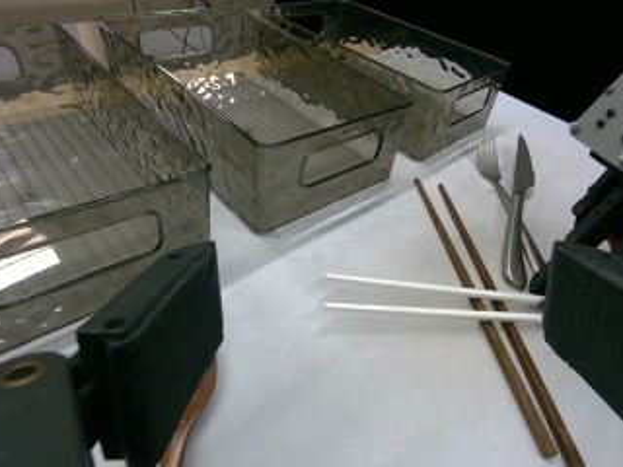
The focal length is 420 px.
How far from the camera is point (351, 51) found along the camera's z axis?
42.3 cm

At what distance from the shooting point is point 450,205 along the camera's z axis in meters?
0.37

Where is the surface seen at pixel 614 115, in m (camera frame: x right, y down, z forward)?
(0.169, -0.066, 0.220)

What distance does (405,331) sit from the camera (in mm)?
265

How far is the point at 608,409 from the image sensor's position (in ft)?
0.77

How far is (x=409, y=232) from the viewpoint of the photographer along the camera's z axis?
33.9 centimetres

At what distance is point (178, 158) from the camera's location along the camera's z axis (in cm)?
27.4

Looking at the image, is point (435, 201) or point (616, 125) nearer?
point (616, 125)

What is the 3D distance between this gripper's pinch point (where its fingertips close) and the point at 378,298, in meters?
0.18

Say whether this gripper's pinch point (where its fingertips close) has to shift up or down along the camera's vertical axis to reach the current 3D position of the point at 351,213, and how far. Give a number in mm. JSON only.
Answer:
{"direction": "up", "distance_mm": 24}

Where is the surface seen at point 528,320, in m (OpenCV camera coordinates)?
(0.146, 0.059, 0.272)

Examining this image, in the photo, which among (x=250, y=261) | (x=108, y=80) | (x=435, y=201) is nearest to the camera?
(x=250, y=261)

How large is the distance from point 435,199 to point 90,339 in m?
0.35

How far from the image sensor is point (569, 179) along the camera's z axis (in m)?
0.43

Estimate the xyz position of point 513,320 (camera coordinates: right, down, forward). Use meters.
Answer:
(0.134, 0.058, 0.269)

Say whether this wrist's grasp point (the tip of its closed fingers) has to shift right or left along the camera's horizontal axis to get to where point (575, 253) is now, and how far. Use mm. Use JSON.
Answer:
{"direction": "right", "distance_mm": 34}

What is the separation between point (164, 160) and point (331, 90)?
0.19 meters

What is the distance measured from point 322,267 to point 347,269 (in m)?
0.02

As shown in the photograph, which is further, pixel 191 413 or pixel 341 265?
pixel 341 265

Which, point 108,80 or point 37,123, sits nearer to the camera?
point 108,80

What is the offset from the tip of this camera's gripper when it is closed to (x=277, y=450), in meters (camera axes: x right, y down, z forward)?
(-0.036, 0.097, 0.093)

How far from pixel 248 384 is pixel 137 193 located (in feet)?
0.37

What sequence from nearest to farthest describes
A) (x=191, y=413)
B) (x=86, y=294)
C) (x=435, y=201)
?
(x=191, y=413) < (x=86, y=294) < (x=435, y=201)

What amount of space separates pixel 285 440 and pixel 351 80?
0.30 meters

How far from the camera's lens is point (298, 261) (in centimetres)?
30.1

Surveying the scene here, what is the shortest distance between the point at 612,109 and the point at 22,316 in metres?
0.33

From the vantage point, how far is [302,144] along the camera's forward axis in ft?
0.92
